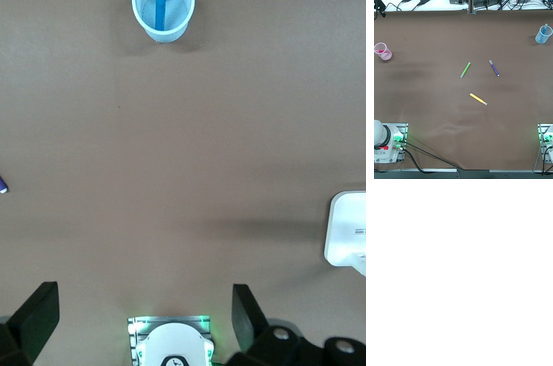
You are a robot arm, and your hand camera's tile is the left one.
Q: Do you know how far the fingertips are from the blue marker @ <161, 11>? Tell me briefly.
A: Distance from the fingertips to the blue marker @ <161, 11>: 0.441 metres.
Q: How far is it from the fingertips to the blue cup @ <181, 27>? Use a full sentence.
A: The distance from the fingertips to the blue cup @ <181, 27> is 0.394 metres.
